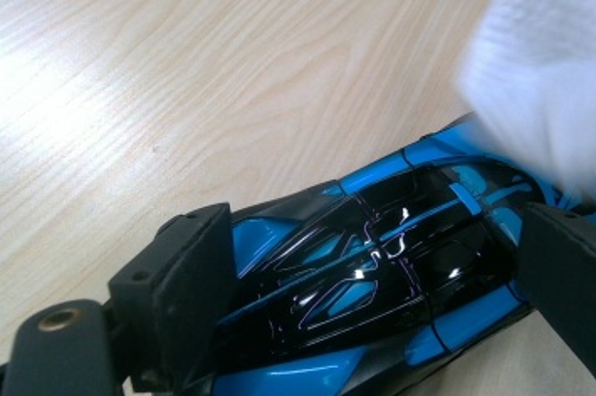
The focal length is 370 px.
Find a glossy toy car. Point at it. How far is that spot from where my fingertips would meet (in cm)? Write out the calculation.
Where the fingertips would meet: at (372, 225), depth ≈ 11.4 cm
Glossy toy car: at (376, 255), depth ≈ 9.5 cm
Ahead = object depth - fingertip depth = 9.5 - 11.4 = -1.9 cm
Right of the fingertips ≈ 0.0 cm
Down from the fingertips ≈ 0.7 cm
Total distance = √(ahead² + right² + down²) = √((-1.9)² + 0.0² + 0.7²) = 2.0 cm
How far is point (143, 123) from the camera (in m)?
0.169
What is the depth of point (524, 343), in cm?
11.5
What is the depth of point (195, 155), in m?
0.158
